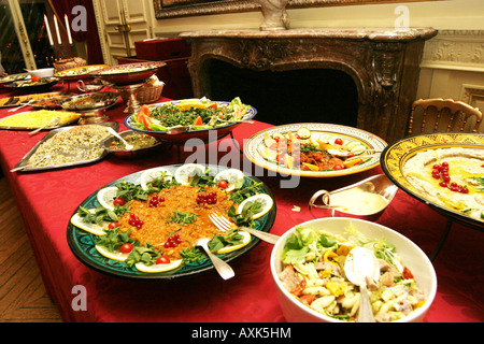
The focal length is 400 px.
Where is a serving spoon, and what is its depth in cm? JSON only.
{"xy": [360, 276], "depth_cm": 67.9}
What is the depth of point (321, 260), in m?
0.75
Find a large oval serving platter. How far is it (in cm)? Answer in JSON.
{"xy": [185, 270], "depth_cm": 73.0}
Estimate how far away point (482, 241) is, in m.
0.89
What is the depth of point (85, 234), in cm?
84.9
